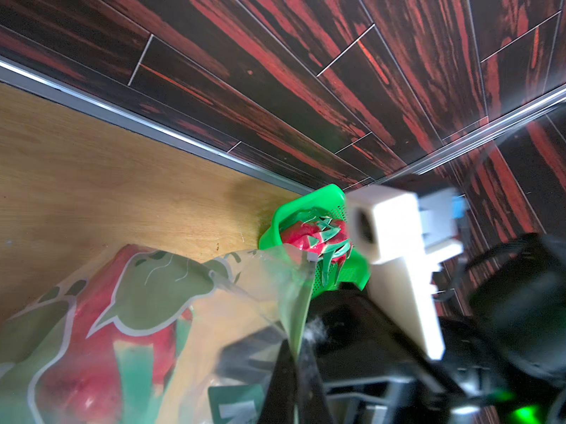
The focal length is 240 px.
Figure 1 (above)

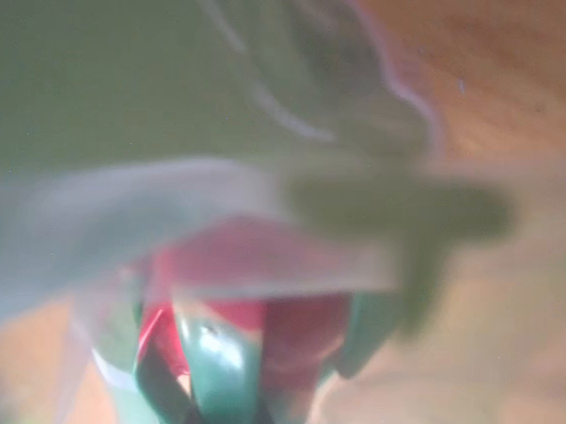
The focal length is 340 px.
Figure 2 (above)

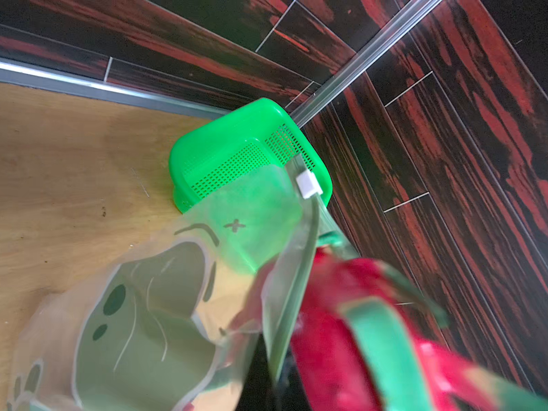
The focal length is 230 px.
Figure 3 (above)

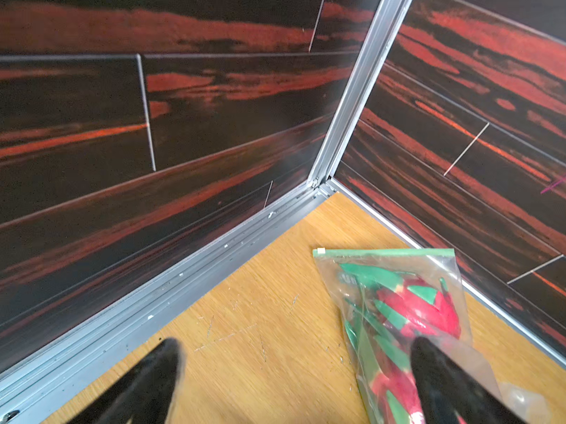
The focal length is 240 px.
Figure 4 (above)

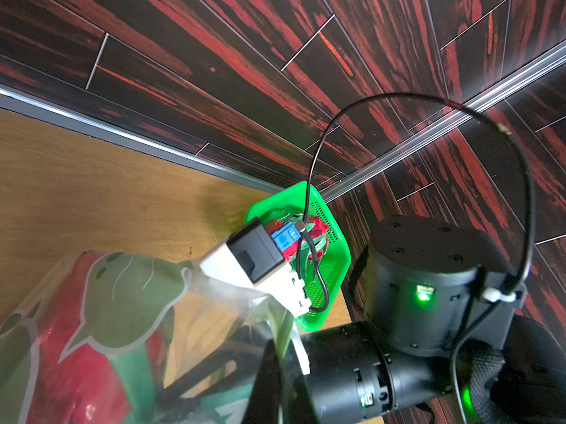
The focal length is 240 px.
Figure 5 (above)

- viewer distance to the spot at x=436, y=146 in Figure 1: 70 centimeters
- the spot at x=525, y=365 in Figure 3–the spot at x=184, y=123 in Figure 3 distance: 83 centimeters
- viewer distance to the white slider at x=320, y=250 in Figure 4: 43 centimeters
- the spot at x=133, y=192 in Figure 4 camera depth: 26 centimeters
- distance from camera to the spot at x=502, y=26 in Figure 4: 32 centimeters
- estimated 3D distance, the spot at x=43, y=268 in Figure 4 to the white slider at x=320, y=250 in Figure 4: 36 centimeters
